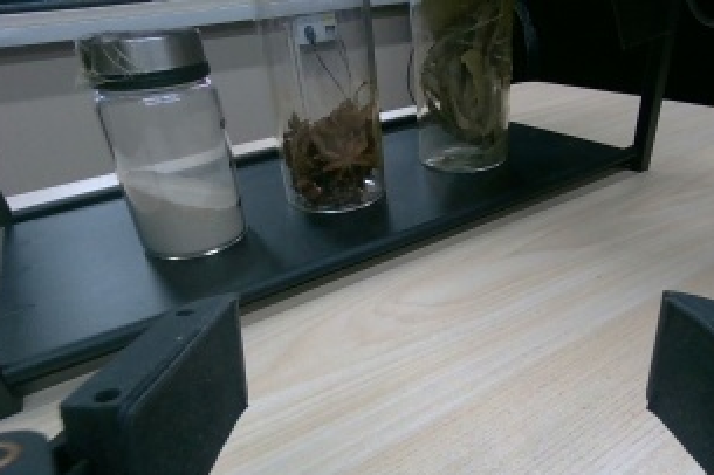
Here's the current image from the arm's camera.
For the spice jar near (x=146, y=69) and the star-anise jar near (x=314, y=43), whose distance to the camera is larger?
the star-anise jar

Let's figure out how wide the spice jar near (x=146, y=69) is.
5.4 centimetres

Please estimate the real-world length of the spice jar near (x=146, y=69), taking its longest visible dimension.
10.6 centimetres

